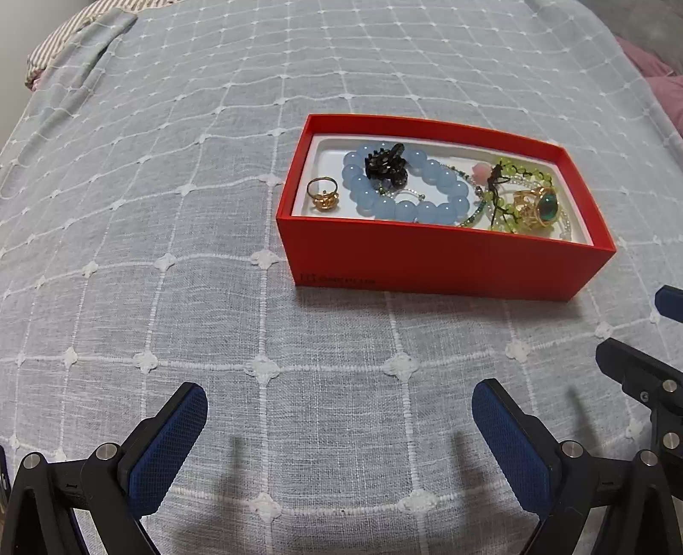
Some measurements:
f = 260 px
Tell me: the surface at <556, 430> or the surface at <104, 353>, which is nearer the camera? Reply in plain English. The nearer one is the surface at <556, 430>.
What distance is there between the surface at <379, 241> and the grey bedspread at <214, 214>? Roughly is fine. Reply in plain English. I'd say 13cm.
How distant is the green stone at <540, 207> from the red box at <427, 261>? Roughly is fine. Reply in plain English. Looks like 8cm.
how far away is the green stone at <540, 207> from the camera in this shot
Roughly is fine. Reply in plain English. It's about 14cm away.
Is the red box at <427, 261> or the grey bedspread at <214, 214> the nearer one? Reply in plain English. The red box is closer to the camera.
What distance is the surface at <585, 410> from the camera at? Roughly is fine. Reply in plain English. Roughly 13cm.
